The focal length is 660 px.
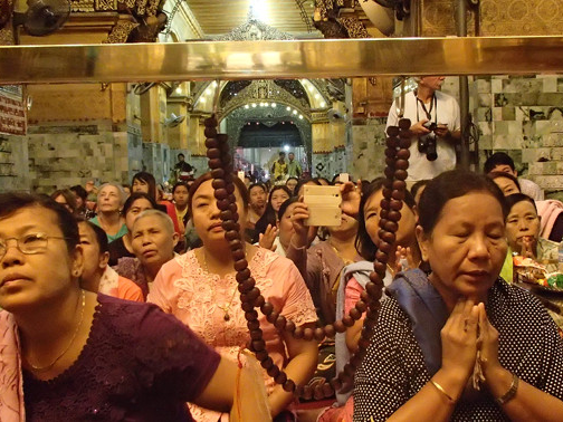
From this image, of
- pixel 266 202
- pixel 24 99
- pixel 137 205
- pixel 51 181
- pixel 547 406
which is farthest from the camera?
pixel 51 181

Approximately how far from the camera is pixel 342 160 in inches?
765

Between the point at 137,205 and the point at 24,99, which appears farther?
the point at 137,205

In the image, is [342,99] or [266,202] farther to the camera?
[342,99]

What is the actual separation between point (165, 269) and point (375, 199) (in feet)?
3.24

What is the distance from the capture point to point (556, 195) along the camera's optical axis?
595 cm

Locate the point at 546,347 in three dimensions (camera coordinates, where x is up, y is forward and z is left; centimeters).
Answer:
(-37, 179, -72)

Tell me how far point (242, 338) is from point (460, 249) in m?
1.09

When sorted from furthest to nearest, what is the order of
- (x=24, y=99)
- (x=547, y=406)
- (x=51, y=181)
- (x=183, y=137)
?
(x=183, y=137)
(x=51, y=181)
(x=24, y=99)
(x=547, y=406)

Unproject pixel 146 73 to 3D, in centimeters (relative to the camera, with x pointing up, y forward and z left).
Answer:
(37, 176, 36)

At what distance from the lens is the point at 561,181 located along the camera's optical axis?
5923mm

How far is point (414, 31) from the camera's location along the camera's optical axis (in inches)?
253

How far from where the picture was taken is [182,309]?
260 cm

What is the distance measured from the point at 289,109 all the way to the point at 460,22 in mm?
19203

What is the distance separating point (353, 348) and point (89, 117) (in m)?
9.86

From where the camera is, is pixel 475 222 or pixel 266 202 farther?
pixel 266 202

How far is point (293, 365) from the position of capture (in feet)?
7.89

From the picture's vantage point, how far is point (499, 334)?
5.88ft

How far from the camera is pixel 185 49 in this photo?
1747mm

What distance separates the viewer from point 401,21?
712 cm

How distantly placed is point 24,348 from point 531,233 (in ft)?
10.2

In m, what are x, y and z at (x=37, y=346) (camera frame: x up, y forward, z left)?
(-0.35, 1.72, 0.63)

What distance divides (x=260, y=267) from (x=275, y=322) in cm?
61
